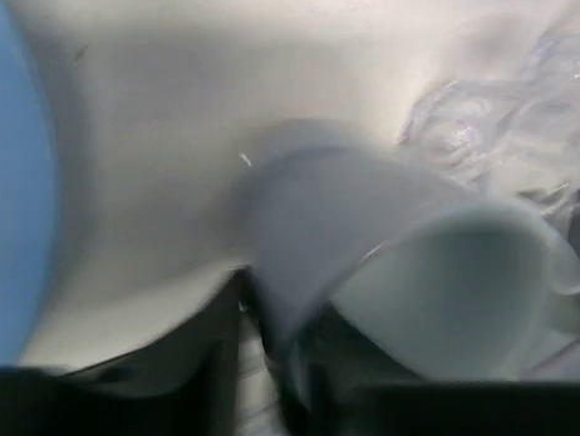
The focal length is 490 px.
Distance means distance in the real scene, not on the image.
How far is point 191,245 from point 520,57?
0.21 metres

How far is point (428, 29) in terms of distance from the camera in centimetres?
22.6

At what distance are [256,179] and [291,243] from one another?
0.06m

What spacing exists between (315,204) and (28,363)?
114 mm

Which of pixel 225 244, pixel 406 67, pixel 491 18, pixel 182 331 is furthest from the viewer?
pixel 491 18

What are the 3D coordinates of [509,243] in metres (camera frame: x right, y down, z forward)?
(0.068, 0.008, 0.151)

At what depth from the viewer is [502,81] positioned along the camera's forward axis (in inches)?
10.79

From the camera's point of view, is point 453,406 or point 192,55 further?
point 192,55

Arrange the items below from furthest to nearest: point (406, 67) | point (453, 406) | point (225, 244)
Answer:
point (406, 67) → point (225, 244) → point (453, 406)

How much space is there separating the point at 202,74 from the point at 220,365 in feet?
0.38

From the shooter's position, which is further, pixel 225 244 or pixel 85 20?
pixel 225 244

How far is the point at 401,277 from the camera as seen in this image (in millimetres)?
165

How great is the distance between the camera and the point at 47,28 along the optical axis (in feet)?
0.46

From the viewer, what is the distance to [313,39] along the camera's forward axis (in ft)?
0.63

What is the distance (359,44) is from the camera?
20.6 cm

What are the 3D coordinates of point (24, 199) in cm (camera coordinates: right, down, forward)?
(-7.3, -0.5, 13.5)

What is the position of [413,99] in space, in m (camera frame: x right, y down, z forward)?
(0.060, -0.057, 0.237)

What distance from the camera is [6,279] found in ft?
0.46

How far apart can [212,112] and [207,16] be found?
3.2 cm

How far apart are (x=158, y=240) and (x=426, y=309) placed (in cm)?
9.8

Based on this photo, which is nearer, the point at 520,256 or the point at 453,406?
the point at 453,406

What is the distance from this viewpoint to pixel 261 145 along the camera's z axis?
0.19 m

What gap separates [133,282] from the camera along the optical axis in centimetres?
18.2
